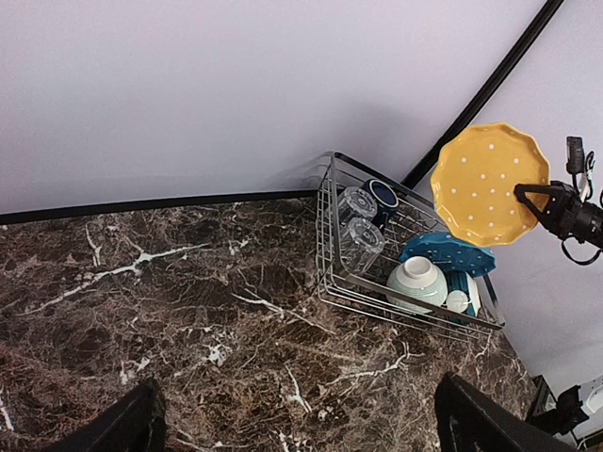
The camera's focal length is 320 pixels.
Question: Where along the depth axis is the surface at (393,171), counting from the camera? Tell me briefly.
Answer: The distance between the lens and the surface at (393,171) is 88.2 cm.

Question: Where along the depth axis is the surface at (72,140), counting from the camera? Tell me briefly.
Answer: The distance between the lens and the surface at (72,140) is 33.5 cm.

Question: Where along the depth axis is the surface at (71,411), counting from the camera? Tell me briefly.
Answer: The distance between the lens and the surface at (71,411) is 24.0 cm.

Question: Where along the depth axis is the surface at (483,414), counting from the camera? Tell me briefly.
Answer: The distance between the lens and the surface at (483,414) is 6.3 cm.

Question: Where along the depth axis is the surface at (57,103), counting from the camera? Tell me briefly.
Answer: The distance between the lens and the surface at (57,103) is 28.5 cm.

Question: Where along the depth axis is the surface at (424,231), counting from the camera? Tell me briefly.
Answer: The distance between the lens and the surface at (424,231) is 81.9 cm.

